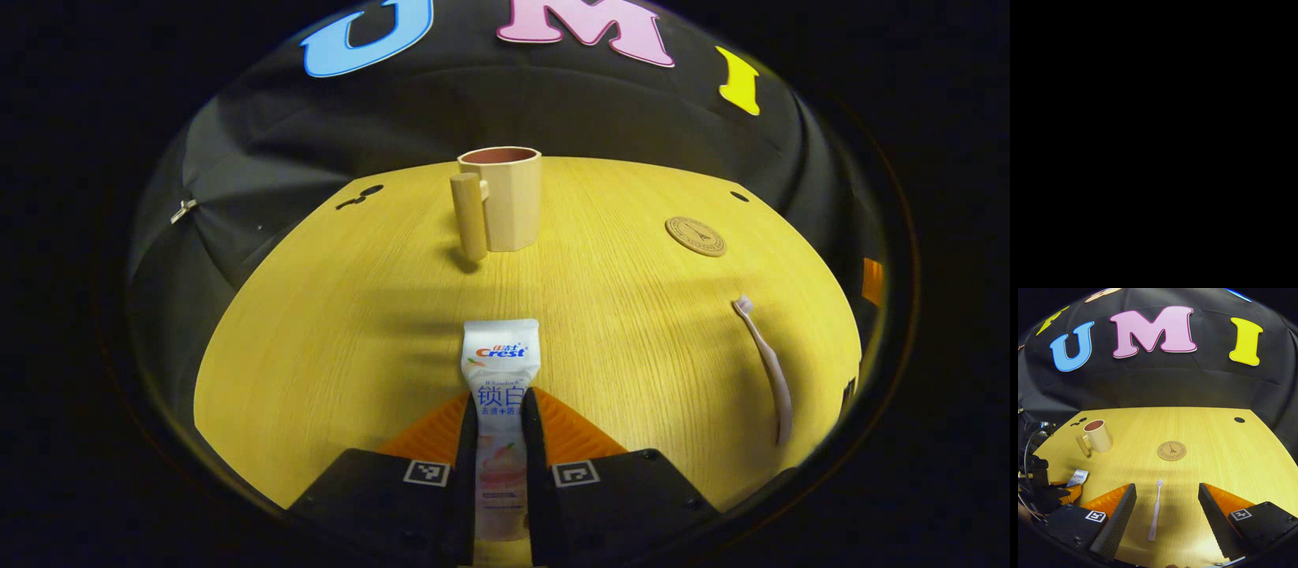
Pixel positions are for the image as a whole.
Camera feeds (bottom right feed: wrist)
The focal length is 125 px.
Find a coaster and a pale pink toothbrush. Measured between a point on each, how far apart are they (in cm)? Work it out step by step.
Coaster: pixel (1171, 451), depth ≈ 38.0 cm
Pale pink toothbrush: pixel (1155, 509), depth ≈ 21.7 cm
Gap across the image ≈ 12.8 cm
Depth gap = 38.0 - 21.7 = 16.3 cm
Distance = √(gap across the image² + depth gap²) = √(12.8² + 16.3²) = 20.7 cm
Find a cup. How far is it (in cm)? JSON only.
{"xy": [1097, 436], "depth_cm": 34.6}
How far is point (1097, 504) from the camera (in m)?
0.088
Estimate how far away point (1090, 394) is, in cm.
59.9
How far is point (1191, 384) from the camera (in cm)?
53.2
